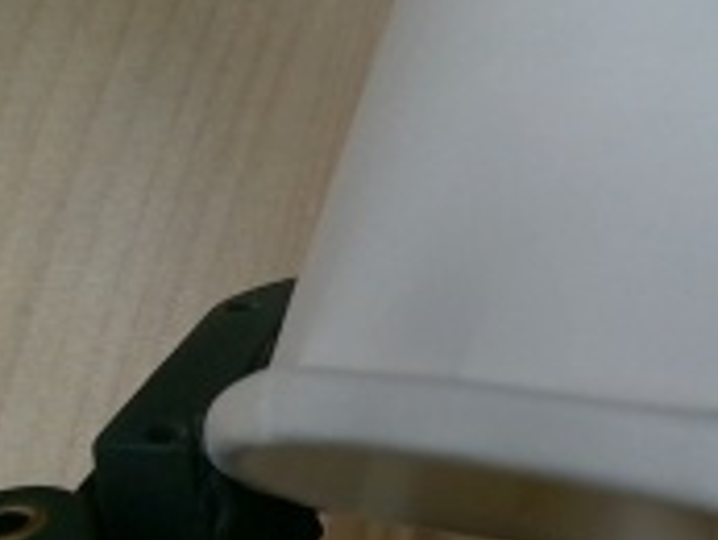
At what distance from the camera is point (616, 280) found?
0.053 metres

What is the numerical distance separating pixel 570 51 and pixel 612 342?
2.2 centimetres

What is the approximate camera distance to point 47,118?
0.502ft

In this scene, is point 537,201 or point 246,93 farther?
point 246,93

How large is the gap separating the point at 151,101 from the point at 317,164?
28mm

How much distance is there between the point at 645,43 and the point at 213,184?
3.97 inches

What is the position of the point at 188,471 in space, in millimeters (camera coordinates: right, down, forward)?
(-13, 16, 73)

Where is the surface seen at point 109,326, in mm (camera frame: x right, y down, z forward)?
(-37, 9, 146)

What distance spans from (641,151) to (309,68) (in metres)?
0.106

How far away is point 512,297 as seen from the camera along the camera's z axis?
0.180 feet

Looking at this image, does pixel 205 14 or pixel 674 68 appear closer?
pixel 674 68

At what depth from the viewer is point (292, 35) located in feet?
0.515

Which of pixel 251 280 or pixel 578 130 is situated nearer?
pixel 578 130

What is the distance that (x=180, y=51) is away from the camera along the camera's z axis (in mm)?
156

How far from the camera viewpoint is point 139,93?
154 mm

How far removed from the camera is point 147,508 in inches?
2.92

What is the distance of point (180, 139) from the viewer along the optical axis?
153mm

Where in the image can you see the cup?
(715, 205)
